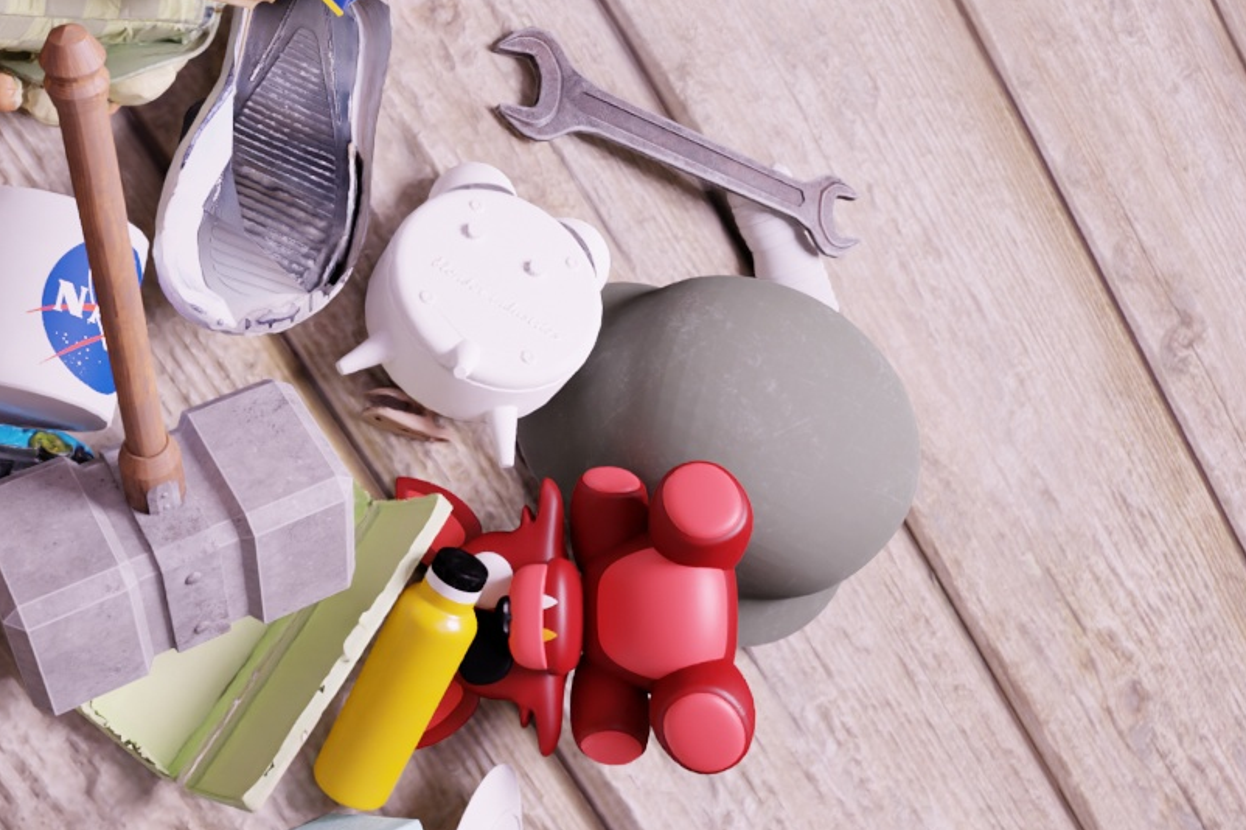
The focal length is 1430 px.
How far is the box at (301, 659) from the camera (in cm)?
71.5
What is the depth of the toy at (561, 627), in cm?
75.9
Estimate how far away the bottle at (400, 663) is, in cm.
72.7
